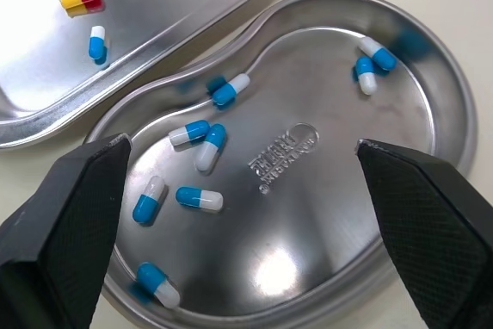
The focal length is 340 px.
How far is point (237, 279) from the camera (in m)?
0.14
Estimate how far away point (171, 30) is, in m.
0.16
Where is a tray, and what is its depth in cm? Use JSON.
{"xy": [292, 251], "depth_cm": 13.9}
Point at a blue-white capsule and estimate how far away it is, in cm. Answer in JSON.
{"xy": [151, 277], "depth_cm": 12.9}
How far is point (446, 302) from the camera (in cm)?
6.5
